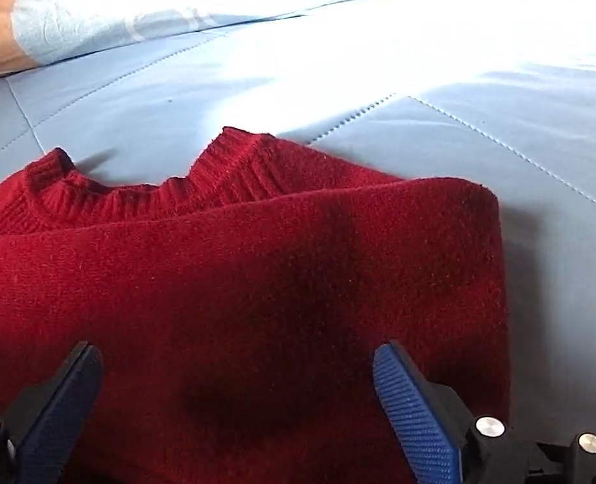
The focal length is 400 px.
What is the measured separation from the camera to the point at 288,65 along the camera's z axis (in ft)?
1.109

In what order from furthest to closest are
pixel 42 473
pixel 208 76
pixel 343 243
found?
pixel 208 76 → pixel 343 243 → pixel 42 473

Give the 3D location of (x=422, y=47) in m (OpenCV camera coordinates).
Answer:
(0.127, -0.186, 0.343)

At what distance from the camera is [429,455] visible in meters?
0.078

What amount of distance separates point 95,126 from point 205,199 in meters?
0.174

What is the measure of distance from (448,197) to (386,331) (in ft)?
0.217

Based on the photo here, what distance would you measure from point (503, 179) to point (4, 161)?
41.9 centimetres

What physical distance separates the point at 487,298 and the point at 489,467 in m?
0.096

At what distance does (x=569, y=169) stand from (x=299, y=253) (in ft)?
0.677

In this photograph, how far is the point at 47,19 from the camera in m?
0.417

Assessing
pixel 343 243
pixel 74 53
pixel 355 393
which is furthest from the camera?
pixel 74 53

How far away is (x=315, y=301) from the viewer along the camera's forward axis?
0.145 meters

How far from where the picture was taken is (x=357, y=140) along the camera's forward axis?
0.256 meters

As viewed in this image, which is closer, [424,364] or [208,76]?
[424,364]

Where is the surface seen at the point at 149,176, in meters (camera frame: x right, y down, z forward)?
(-0.098, -0.044, 0.250)

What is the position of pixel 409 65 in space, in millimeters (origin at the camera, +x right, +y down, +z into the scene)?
(103, -154, 320)

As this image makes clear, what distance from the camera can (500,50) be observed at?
33.1 centimetres

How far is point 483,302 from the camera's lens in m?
0.147

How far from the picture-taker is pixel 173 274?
15.7 cm

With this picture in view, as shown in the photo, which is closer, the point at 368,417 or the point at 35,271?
the point at 368,417

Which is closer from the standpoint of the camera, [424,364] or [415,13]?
[424,364]

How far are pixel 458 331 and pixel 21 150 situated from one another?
15.24 inches

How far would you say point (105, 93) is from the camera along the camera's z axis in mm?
353
